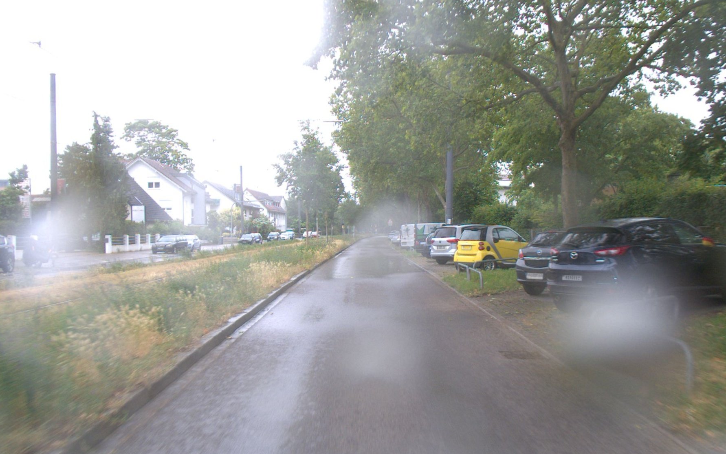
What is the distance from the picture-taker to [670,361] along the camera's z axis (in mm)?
7083

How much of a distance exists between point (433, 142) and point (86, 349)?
18947mm

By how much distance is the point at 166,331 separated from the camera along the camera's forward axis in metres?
8.77

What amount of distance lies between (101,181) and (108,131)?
629 centimetres

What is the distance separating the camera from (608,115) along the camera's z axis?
25069mm

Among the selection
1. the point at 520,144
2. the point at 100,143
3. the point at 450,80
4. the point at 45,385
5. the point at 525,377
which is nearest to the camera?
the point at 45,385

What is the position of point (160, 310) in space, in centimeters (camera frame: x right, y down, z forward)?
(-258, 102, 844)

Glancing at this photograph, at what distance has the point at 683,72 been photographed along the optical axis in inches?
665

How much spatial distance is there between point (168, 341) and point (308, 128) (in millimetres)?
26568

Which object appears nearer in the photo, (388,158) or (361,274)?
(361,274)

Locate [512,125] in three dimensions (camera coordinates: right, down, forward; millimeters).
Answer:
(6359, -4101, 27871)

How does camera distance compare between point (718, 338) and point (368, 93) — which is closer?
point (718, 338)

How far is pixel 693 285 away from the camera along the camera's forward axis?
35.1 ft

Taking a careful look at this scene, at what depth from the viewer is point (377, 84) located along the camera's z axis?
20.2 m

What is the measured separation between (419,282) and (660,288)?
9.10m

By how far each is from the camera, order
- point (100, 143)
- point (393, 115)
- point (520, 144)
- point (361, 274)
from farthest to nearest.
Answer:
point (100, 143), point (393, 115), point (520, 144), point (361, 274)

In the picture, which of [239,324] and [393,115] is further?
[393,115]

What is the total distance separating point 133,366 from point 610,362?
4.86 m

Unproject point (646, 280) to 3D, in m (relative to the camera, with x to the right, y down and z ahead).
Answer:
(4.40, 0.79, 10.12)

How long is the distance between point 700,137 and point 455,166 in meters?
36.2

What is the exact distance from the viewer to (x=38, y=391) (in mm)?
5136

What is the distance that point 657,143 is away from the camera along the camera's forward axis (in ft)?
97.8

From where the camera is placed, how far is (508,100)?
25216 mm
